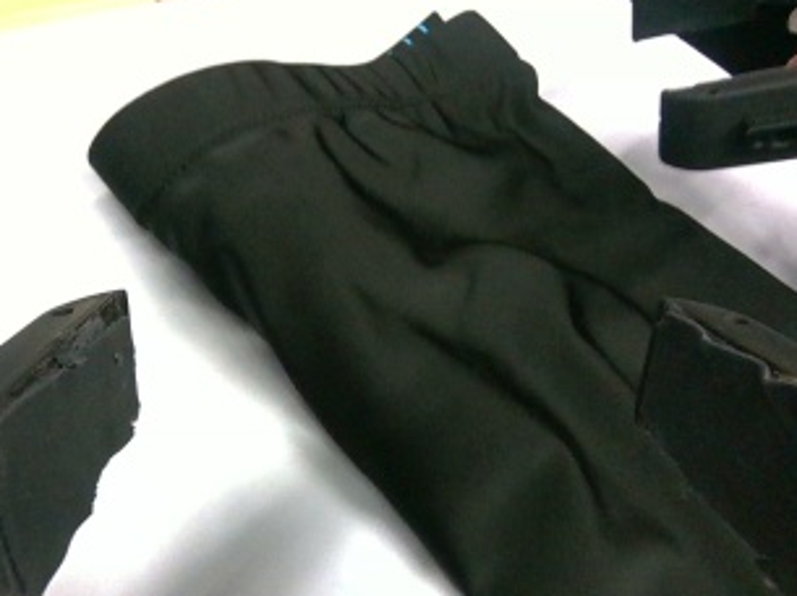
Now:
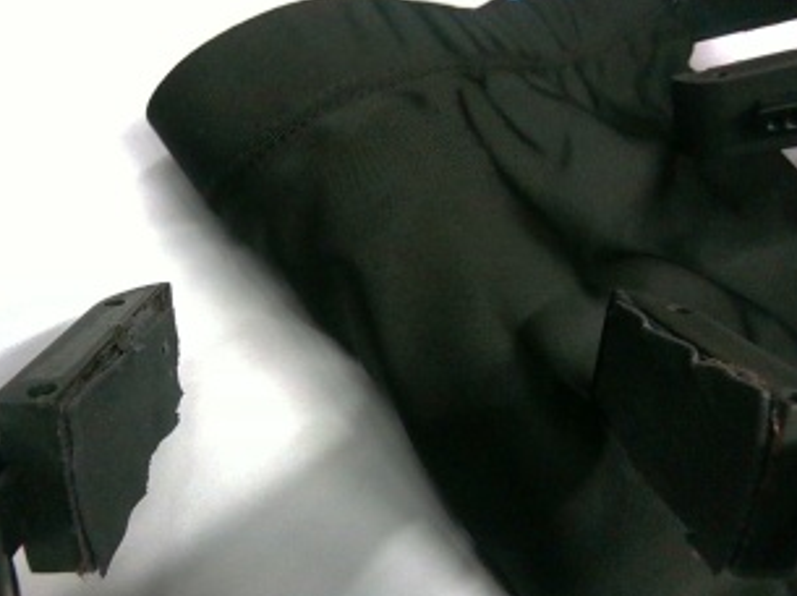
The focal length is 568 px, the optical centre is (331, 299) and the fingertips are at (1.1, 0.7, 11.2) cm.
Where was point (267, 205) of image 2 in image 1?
[175, 217]
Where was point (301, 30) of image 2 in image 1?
[197, 90]
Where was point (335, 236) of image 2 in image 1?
[225, 236]
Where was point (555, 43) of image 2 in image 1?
[414, 86]
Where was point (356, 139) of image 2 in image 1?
[237, 166]
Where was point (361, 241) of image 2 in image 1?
[245, 240]
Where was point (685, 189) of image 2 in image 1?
[534, 192]
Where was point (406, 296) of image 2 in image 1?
[284, 280]
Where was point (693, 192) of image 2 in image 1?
[542, 194]
